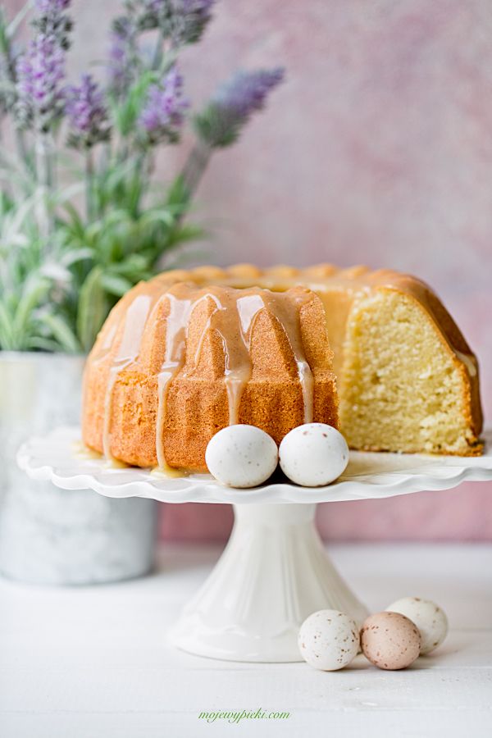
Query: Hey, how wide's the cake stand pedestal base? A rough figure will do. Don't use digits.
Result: Nine centimetres.
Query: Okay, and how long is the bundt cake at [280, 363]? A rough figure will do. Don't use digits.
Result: Twenty-one centimetres.
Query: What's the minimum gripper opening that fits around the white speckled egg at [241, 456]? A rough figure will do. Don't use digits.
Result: Three centimetres.
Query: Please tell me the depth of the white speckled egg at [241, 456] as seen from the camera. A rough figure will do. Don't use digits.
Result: Seventy-four centimetres.
